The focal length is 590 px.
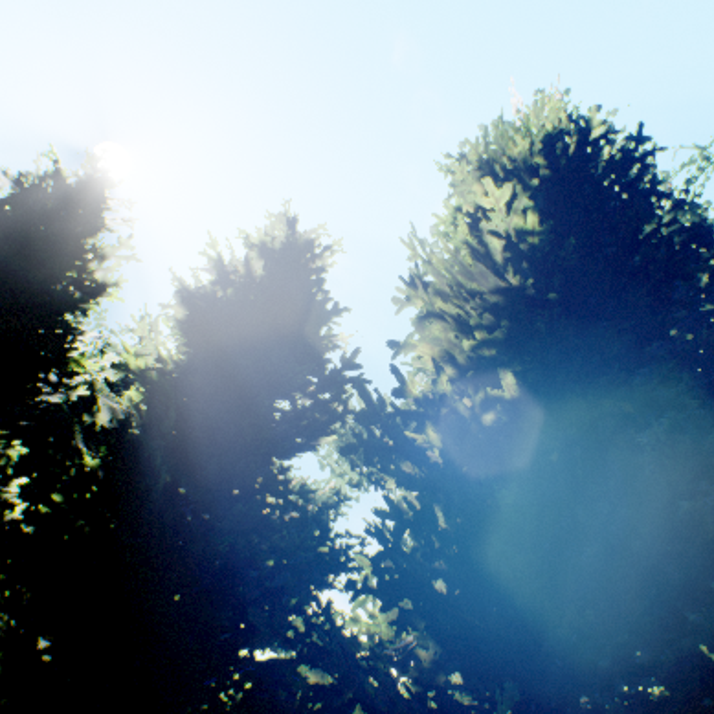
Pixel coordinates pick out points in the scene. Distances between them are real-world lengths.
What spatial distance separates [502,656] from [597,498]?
1960 mm

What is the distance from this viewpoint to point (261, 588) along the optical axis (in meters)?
7.63

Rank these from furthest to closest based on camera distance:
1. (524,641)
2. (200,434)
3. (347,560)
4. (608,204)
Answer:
(347,560) → (608,204) → (200,434) → (524,641)

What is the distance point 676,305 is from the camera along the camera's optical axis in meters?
9.81

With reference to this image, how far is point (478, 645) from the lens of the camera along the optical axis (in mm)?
6601

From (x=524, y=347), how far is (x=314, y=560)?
3.89 meters

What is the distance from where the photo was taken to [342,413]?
9.68 metres

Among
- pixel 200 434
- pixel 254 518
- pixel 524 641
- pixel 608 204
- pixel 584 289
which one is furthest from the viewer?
pixel 608 204

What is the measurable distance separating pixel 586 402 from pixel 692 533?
166 cm

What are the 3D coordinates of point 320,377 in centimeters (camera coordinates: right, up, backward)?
(-58, -33, -999)

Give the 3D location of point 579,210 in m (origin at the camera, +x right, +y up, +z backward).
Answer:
(3.83, 2.52, -9.79)

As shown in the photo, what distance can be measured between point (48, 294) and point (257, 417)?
592 cm

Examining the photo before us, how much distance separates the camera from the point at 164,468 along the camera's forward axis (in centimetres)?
688

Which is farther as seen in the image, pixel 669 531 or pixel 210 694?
pixel 210 694

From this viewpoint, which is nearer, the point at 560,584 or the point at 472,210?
the point at 560,584

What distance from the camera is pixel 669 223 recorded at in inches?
324

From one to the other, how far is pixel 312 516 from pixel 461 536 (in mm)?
27875

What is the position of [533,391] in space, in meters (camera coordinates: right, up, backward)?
(1.99, -0.38, -6.42)

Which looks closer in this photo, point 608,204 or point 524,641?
point 524,641

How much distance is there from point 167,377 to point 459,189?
20.4 ft

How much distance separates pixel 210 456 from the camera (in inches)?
356

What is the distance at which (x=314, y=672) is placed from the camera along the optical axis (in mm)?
7945

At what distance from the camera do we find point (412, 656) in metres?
7.36
